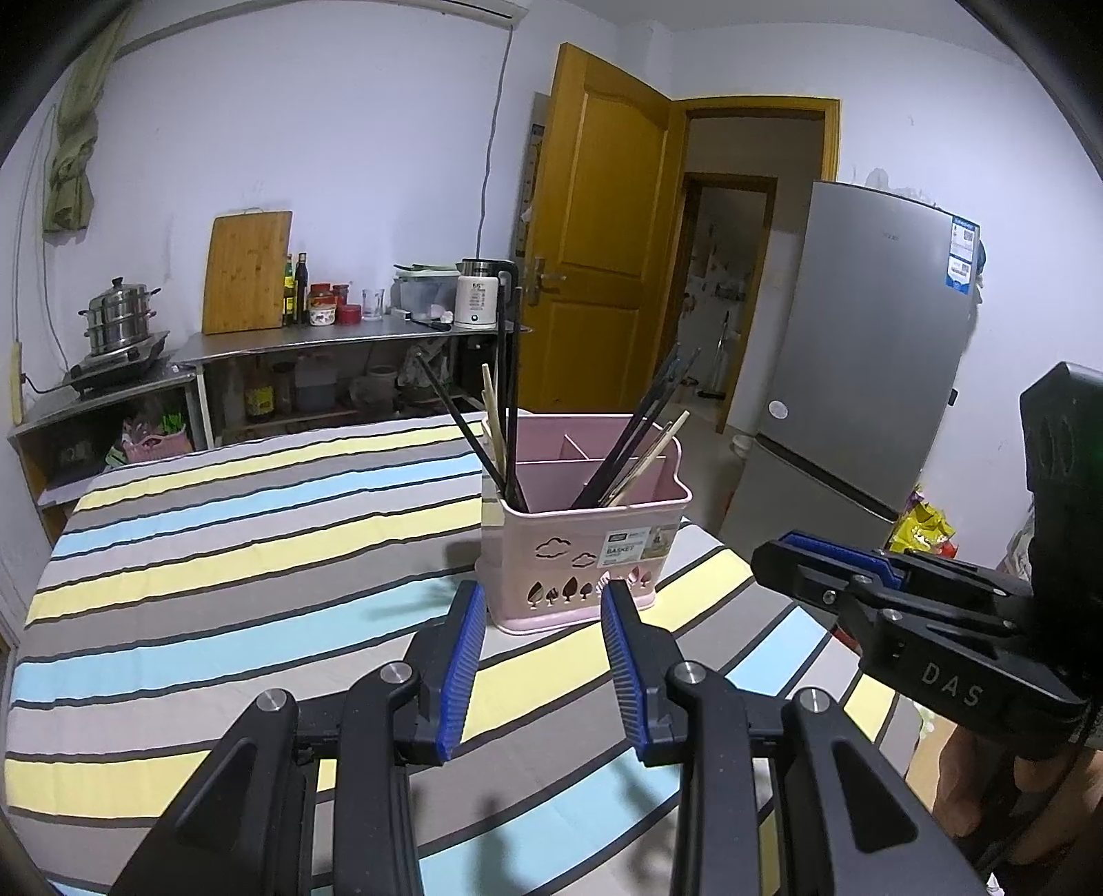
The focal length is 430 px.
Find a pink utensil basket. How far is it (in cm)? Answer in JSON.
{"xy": [545, 564], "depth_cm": 29.5}
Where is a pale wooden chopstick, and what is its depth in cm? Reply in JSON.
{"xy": [649, 458], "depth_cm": 28.4}
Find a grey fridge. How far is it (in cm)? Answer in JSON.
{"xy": [859, 390], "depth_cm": 83.2}
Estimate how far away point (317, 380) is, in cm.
136.0
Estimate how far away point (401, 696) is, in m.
0.068
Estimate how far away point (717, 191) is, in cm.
264.4
